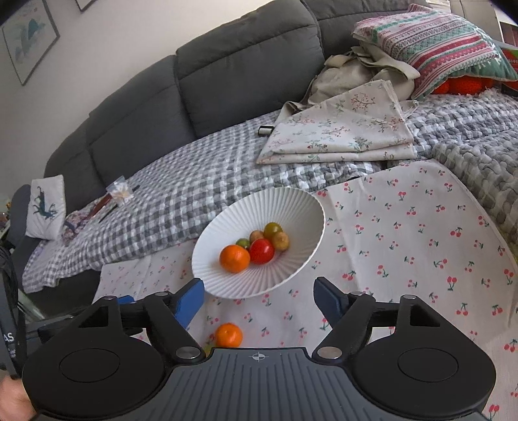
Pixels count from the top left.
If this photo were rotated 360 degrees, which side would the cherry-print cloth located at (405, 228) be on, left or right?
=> right
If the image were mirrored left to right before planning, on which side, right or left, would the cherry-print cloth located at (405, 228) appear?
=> left
